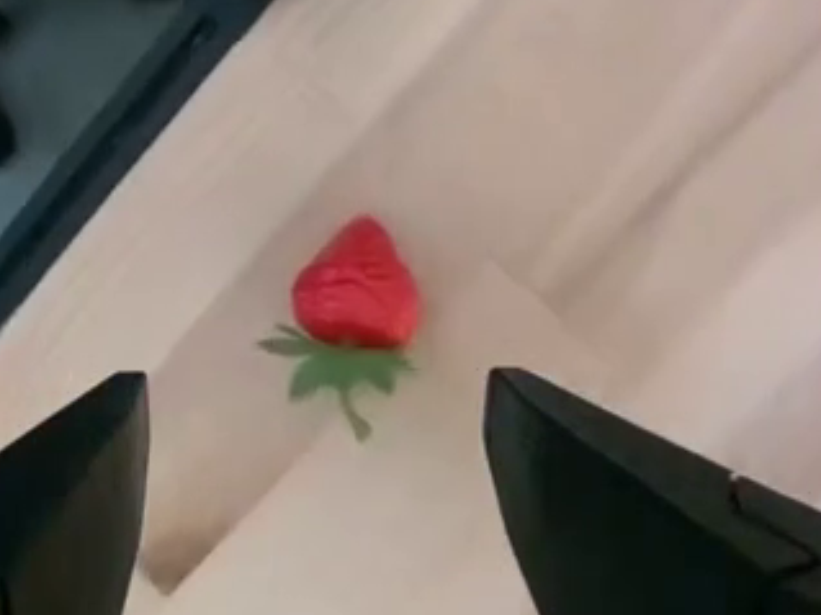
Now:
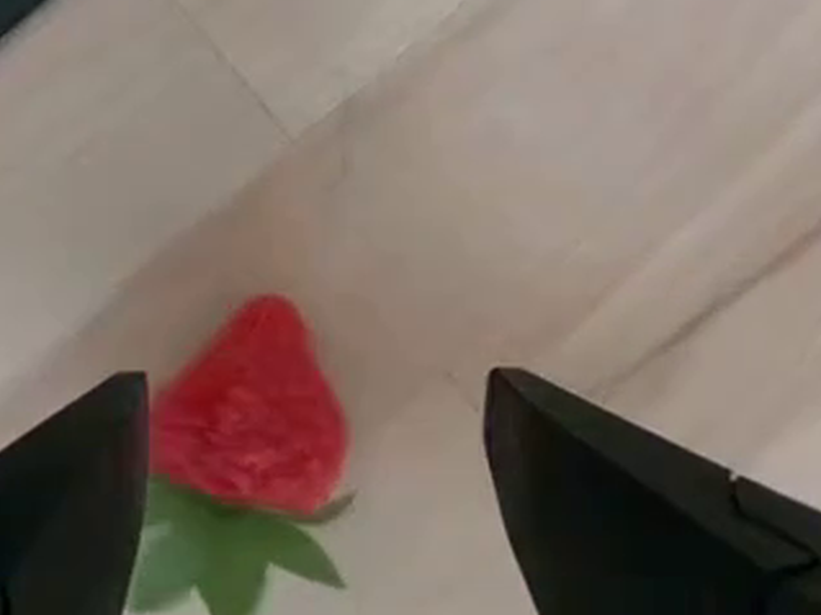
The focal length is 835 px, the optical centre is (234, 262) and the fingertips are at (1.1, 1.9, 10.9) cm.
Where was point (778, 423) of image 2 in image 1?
[738, 268]
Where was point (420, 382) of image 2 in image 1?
[470, 260]
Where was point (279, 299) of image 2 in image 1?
[366, 216]
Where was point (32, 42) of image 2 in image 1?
[203, 99]
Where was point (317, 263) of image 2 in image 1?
[390, 191]
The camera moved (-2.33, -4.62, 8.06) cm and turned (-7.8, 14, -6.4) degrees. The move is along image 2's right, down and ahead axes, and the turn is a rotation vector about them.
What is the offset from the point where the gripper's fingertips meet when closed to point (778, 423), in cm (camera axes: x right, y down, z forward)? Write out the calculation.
Match in image 1: (738, 268)
Lens distortion: small
With the camera's turn undone = (738, 268) rotated by (7.8, -14, 6.4) degrees = (495, 199)
Shift in x = 495 - 778 = -283 px
Pixels from centre = 495 - 234 = 261 px
Depth = (focal length × move right - pixels from centre × move ahead) / shift = (835 × (-2.33) - 261 × 8.06) / (-283) = (-1945.55 - 2103.66) / (-283) = -4049.21 / (-283) = 14.3 cm
Right of the camera = (x - centre x) × depth / focal length = (778 - 234) × 14.3 / 835 = 9.3 cm
Down from the camera = (y - centre y) × depth / focal length = (423 - 262) × 14.3 / 835 = 2.8 cm
From the fingertips = (right, down, depth) - fingertips = (9.3, 2.8, 14.3) - (1.1, 1.9, 10.9) = (8.2, 0.9, 3.4) cm
Would closing now pinch that exact spot? no
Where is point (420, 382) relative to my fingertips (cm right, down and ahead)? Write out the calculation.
Match in image 1: (470, 260)
Lens distortion: small
With the camera's turn undone = (470, 260) rotated by (7.8, -14, 6.4) degrees = (266, 162)
Shift in y = 162 - 382 = -220 px
Pixels from centre = 162 - 262 = -100 px
Depth = (focal length × move down - pixels from centre × move ahead) / shift = (835 × (-4.62) - (-100) × 8.06) / (-220) = (-3857.7 - (-806)) / (-220) = -3051.7 / (-220) = 13.9 cm
Right of the camera = (x - centre x) × depth / focal length = (420 - 234) × 13.9 / 835 = 3.1 cm
Down from the camera = (y - centre y) × depth / focal length = (382 - 262) × 13.9 / 835 = 2.0 cm
From the fingertips = (right, down, depth) - fingertips = (3.1, 2.0, 13.9) - (1.1, 1.9, 10.9) = (2.0, 0.1, 3.0) cm
Would closing now pinch that exact spot? no
